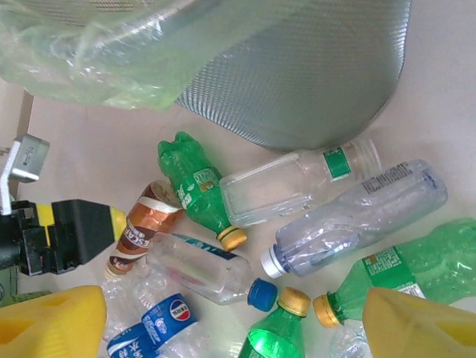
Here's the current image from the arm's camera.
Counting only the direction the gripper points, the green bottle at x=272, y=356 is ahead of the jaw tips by 0.127 metres.
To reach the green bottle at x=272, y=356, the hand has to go right.
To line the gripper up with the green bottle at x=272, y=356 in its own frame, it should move 0.038 metres to the right and 0.204 metres down.
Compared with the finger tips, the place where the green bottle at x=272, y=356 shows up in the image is lower.
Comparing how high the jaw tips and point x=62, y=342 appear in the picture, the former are higher.
